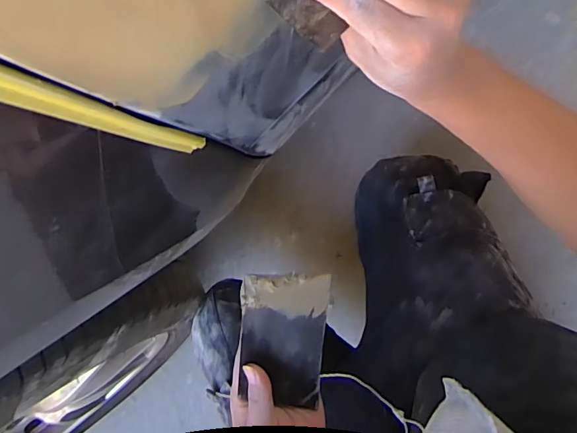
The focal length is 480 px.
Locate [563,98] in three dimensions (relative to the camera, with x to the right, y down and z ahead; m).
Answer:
(0.494, -0.213, 0.862)

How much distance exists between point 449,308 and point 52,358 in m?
0.460

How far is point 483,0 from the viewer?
870 millimetres

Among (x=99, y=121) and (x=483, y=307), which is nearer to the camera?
(x=99, y=121)

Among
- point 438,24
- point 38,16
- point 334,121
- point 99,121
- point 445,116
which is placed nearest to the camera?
point 38,16

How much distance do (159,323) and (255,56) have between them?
16.16 inches

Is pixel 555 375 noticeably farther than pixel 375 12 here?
Yes

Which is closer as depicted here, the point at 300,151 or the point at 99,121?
the point at 99,121

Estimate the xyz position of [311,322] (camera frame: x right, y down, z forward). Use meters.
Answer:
(0.020, 0.092, 0.416)

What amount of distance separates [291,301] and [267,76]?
18.6 centimetres

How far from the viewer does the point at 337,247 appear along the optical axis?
952mm

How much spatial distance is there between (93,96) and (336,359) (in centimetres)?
52.8

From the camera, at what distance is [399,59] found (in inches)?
11.79

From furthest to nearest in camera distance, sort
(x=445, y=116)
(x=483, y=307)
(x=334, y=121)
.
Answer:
(x=334, y=121), (x=483, y=307), (x=445, y=116)

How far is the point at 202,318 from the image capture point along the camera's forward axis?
75.3 cm

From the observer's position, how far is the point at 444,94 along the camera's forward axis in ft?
1.186

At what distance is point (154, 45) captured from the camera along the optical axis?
25.3 cm

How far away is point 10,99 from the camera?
20.4cm

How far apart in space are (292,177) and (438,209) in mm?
372

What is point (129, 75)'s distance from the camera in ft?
0.839

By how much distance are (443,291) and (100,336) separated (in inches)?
16.43

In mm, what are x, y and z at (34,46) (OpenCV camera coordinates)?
(-104, -70, 196)

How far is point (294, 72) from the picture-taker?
0.416 metres
